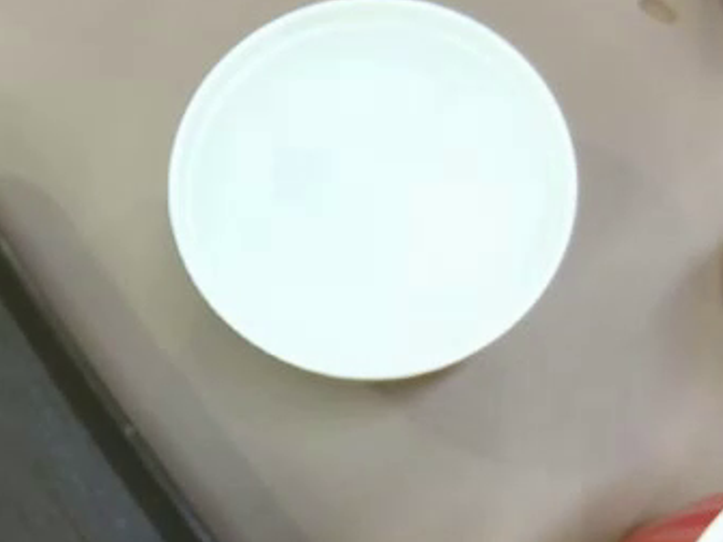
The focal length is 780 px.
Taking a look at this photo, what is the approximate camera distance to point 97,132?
0.840 ft

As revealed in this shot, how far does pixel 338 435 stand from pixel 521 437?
0.195ft

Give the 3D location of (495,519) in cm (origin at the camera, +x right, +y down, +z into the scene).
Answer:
(4.4, 7.7, 23.7)

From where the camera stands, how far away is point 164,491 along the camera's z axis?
221mm

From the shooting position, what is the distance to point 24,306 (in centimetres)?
23.1

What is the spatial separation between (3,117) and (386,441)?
17.5cm

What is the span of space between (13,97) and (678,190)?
24.8 centimetres

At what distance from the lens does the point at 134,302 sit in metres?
0.241

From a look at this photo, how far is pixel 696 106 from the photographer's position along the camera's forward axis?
292mm

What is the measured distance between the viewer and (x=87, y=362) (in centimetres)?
22.5

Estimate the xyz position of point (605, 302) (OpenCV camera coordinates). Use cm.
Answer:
(8.5, 1.0, 26.4)

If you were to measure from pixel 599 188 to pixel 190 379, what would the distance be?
0.520ft

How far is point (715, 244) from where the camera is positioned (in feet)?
0.907

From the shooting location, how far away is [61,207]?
247 mm

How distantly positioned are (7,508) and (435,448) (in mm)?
136

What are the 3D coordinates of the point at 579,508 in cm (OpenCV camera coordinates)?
(7.3, 7.6, 24.1)

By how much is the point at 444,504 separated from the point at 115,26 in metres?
0.203

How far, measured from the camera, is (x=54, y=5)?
269 millimetres
